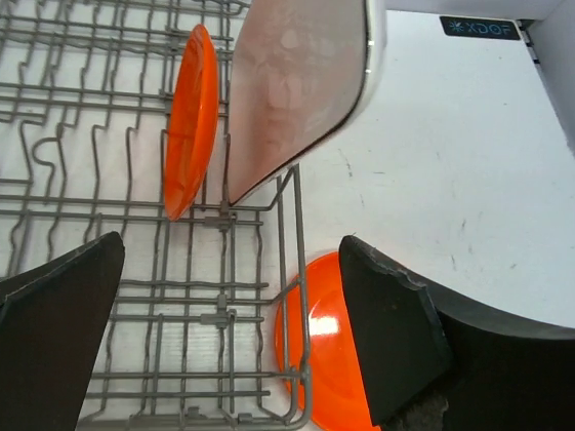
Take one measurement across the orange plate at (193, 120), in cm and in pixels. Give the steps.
Physical size ≈ 12.9 cm
Opposite edges: (177, 218), (208, 33)
Apparent size = √((208 - 177)² + (218 - 33)²) = 188 px
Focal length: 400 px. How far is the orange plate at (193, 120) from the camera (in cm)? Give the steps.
Depth = focal length × physical size / apparent size = 400 × 12.9 / 188 = 27.4 cm
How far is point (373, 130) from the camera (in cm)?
43.2
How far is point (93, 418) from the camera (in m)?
0.291
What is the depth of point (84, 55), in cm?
41.5
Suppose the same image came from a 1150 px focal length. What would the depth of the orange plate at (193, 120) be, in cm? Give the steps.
Depth = focal length × physical size / apparent size = 1150 × 12.9 / 188 = 78.9 cm
